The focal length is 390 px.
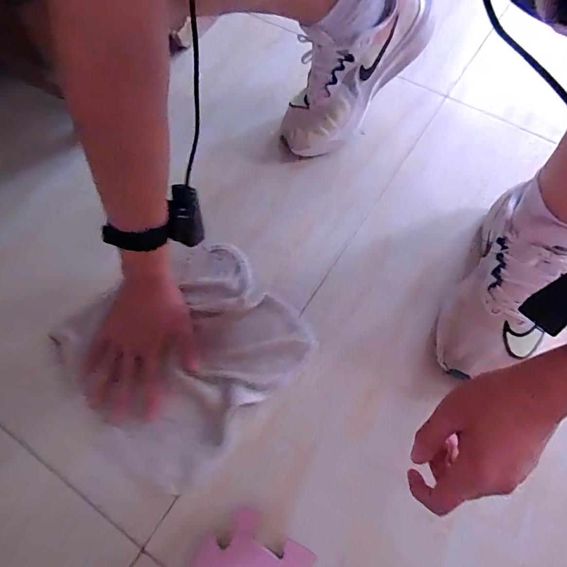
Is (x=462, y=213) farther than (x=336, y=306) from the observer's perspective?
Yes

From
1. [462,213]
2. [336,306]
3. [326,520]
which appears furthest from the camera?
[462,213]

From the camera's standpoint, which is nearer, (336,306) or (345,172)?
(336,306)

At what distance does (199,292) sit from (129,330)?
100 millimetres

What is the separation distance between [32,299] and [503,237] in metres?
0.64

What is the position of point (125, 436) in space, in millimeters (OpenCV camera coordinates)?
(-187, 181, 460)

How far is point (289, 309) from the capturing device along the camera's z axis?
524 millimetres

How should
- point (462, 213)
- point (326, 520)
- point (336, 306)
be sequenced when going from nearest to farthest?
1. point (326, 520)
2. point (336, 306)
3. point (462, 213)

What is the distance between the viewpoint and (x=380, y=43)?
1.792ft

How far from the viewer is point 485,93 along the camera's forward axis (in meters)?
0.72

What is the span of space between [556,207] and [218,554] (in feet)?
1.66

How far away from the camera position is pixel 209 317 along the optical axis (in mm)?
512

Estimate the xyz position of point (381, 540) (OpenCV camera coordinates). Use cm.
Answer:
(10.7, 28.0, 42.2)

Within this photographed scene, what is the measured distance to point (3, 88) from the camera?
0.70 m

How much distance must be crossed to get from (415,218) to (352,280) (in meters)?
0.15

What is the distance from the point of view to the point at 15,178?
2.131 ft

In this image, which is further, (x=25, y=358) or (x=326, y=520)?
(x=25, y=358)

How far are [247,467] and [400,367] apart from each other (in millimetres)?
223

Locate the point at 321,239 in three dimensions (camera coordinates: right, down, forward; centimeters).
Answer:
(5.6, -6.5, 57.1)

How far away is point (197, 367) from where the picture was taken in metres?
0.49

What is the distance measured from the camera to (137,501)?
43.6 centimetres

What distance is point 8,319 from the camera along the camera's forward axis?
1.755 feet

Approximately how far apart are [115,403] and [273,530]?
232mm
